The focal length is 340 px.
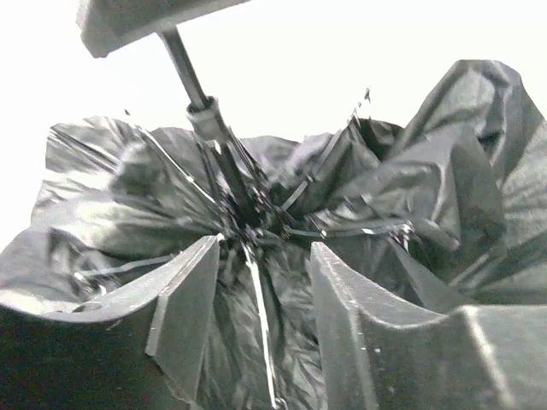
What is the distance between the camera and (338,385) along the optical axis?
8.5 centimetres

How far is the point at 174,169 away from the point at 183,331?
0.217 m

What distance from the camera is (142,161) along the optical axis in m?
0.284

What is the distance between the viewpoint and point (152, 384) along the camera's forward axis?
2.88 inches

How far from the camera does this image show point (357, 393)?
0.070 m

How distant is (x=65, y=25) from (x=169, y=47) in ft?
1.621

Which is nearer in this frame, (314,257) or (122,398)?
(122,398)

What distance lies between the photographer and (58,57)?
1.670 feet

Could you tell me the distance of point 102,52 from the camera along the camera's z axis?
127 millimetres

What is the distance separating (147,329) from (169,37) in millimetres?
129

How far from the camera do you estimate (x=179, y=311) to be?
91mm

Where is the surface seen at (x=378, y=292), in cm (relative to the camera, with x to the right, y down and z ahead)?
(2.7, 2.2, 8.8)

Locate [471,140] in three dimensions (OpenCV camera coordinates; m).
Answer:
(0.125, -0.044, 0.212)

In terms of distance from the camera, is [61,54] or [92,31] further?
[61,54]

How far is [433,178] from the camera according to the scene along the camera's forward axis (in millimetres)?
206

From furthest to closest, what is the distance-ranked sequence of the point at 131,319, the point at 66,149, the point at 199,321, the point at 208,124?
1. the point at 66,149
2. the point at 208,124
3. the point at 199,321
4. the point at 131,319

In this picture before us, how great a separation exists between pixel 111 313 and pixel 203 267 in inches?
2.18
